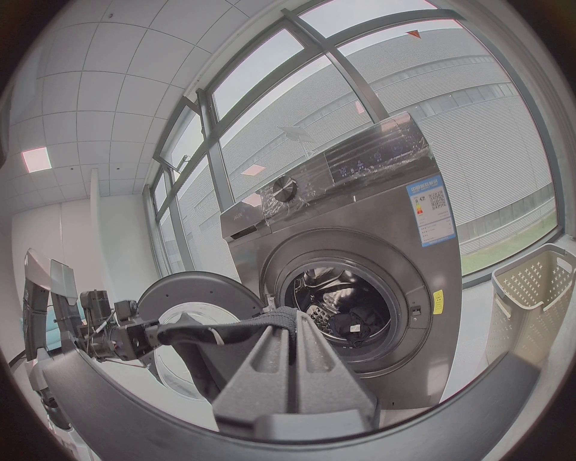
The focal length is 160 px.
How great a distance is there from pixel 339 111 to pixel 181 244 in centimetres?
281.8

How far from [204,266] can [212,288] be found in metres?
2.13

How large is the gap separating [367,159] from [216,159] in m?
1.70

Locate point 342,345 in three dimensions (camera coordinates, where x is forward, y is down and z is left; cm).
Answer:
(40.4, 36.0, -16.6)

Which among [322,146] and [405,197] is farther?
[322,146]

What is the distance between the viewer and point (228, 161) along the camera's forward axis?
1.58 metres

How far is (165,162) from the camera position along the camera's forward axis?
2227 millimetres

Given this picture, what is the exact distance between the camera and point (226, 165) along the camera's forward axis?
1601 millimetres

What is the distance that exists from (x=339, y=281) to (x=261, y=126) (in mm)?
1454

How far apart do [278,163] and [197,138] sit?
145.6cm

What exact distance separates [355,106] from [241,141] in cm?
111.4

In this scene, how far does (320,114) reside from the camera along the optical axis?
101.7 cm

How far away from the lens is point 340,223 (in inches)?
11.83

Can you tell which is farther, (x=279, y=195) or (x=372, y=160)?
(x=279, y=195)

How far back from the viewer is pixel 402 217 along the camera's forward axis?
235 mm

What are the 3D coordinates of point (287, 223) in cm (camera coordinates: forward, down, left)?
(36.4, -1.5, 0.4)

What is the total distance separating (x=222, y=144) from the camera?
1.59 meters

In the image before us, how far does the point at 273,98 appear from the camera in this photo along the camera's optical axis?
3.836 ft

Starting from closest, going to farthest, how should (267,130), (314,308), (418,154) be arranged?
(418,154)
(314,308)
(267,130)

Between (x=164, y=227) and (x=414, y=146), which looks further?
(x=164, y=227)

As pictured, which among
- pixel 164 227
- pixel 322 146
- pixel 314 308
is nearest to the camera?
pixel 314 308

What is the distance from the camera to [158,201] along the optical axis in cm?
291.6

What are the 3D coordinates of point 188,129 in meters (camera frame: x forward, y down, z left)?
(1.885, -1.552, 1.552)
